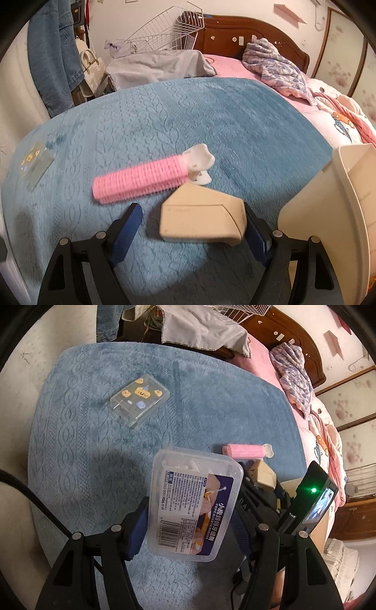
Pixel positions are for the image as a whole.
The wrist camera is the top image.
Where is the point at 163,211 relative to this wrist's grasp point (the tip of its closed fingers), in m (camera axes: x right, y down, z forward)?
(-0.020, -0.005, -0.035)

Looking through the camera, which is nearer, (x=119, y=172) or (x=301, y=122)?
(x=119, y=172)

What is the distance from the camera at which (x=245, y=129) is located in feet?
0.61

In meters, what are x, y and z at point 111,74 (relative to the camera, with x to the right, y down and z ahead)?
(-0.348, -0.404, 0.480)

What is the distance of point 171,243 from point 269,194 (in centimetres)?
10.4

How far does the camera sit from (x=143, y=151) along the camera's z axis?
0.499ft

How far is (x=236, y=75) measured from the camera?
2.124 ft

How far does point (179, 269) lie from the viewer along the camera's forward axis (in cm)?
8.9

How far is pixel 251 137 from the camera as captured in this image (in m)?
0.18

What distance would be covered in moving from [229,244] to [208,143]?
0.358 feet

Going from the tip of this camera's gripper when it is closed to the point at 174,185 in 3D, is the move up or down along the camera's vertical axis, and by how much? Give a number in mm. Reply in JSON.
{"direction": "up", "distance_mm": 20}

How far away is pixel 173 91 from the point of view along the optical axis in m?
0.24

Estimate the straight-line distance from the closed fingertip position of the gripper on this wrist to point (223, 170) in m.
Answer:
0.05

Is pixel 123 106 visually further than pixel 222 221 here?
Yes

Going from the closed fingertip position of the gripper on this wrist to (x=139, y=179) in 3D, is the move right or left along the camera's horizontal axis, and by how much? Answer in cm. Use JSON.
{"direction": "left", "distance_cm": 4.1}

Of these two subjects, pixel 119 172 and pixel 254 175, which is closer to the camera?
pixel 119 172

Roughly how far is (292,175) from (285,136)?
7.3 cm

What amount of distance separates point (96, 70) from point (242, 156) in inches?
30.72

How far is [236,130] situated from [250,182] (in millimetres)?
78

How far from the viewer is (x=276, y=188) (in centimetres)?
13.3

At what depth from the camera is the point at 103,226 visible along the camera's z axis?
0.335 ft

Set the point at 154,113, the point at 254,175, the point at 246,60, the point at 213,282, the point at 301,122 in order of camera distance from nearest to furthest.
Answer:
1. the point at 213,282
2. the point at 254,175
3. the point at 154,113
4. the point at 301,122
5. the point at 246,60

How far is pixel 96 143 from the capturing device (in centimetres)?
15.6

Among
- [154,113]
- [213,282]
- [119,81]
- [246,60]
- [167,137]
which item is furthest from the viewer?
[246,60]

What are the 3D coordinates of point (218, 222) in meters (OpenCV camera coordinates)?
(0.019, 0.037, 0.089)

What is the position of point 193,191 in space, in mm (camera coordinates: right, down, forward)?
(2, 19, 106)

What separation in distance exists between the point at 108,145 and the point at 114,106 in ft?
0.32
